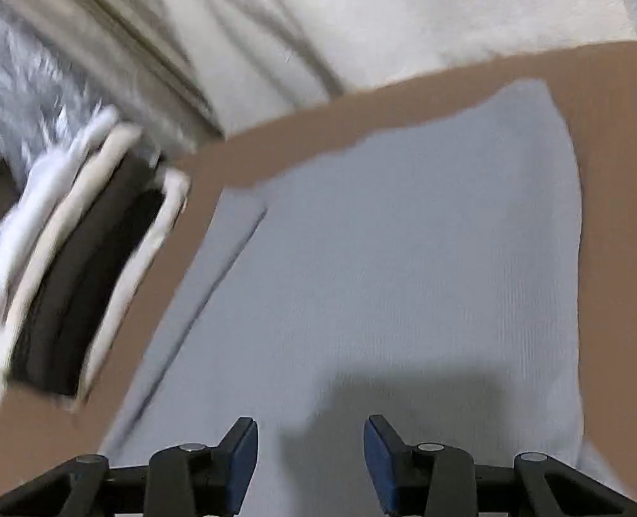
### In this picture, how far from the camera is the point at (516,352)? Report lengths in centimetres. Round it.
Its depth is about 26 centimetres.

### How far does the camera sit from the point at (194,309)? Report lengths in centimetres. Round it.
50 centimetres or so.

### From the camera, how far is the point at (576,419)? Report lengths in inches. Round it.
The camera is 8 inches from the point at (576,419).

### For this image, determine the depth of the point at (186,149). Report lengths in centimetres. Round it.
The point at (186,149) sits about 142 centimetres away.

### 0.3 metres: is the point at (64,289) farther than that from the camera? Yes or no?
Yes.

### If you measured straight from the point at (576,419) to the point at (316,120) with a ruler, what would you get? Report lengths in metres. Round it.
roughly 0.53 metres

